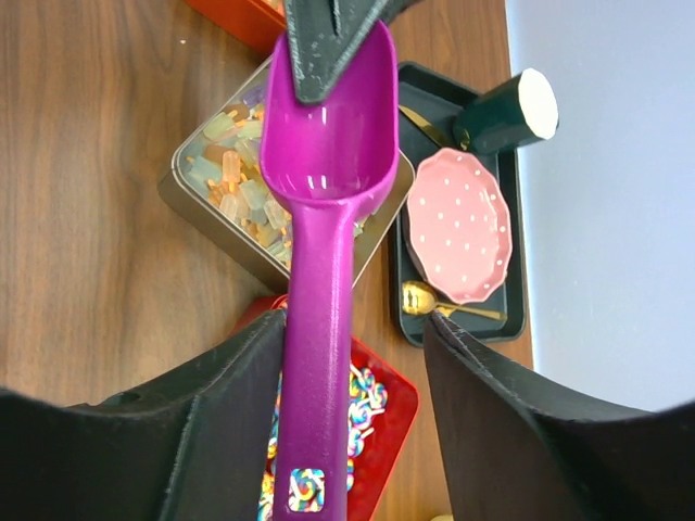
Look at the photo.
Need to know the nearer one: the surface at (x=381, y=414) or the surface at (x=22, y=40).
the surface at (x=22, y=40)

How much farther from the viewer is the surface at (x=672, y=77) than the surface at (x=396, y=419) in mm?
80 millimeters

Distance from camera: which is greater, the surface at (x=633, y=185) or the surface at (x=23, y=52)?
the surface at (x=633, y=185)

Tell me how far it is between the surface at (x=633, y=185) and the surface at (x=396, y=419). (Unit: mm)
423 millimeters

I'd like the distance from the camera to the surface at (x=152, y=276). (Unit: mm)
344 millimeters

How far is the surface at (x=152, y=276) located from the surface at (x=672, y=77) in mm?
620 millimeters

